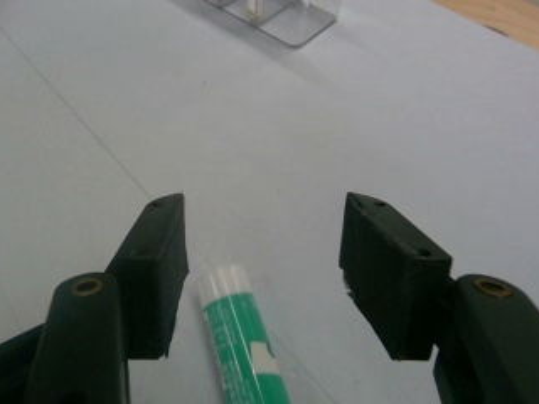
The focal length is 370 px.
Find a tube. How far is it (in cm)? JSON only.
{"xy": [238, 329], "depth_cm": 15.6}
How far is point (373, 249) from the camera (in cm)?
8.3
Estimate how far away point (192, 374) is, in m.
0.170
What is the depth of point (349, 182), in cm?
22.2
